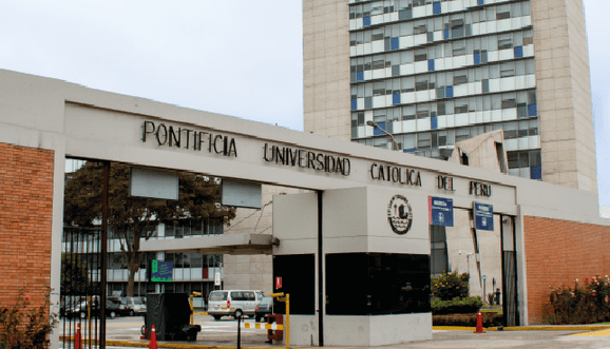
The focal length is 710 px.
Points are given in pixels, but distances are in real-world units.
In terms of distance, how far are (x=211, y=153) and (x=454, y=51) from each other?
5889 cm

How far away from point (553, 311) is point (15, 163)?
21.4 metres

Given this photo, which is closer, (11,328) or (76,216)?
(11,328)

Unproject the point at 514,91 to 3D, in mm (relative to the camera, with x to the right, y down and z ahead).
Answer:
(20540, -8174, 69760)

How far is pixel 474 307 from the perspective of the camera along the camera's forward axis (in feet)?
101

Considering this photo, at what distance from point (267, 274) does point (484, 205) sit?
118ft

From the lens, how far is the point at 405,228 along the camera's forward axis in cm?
2114

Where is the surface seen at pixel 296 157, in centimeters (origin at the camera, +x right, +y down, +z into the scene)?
(-25, -47, 1978)

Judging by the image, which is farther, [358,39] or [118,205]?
[358,39]

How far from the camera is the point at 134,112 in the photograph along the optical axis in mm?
16187

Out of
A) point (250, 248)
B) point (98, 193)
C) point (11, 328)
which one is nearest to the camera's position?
point (11, 328)

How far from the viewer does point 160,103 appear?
16758 mm

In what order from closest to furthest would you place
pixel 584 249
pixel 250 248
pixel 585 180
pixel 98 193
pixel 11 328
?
1. pixel 11 328
2. pixel 250 248
3. pixel 584 249
4. pixel 98 193
5. pixel 585 180

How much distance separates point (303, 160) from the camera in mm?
19985

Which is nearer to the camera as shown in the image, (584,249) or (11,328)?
(11,328)

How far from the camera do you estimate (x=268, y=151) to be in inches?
752

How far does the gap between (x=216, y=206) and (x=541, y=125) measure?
36.5 meters

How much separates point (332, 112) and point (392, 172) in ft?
183

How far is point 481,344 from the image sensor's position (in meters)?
18.6

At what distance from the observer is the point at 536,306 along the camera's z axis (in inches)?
1075

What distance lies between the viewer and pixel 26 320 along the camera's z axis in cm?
1329

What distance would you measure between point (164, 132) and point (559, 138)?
57.1m

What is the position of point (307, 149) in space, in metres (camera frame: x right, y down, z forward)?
(0.07, -0.72, 20.17)
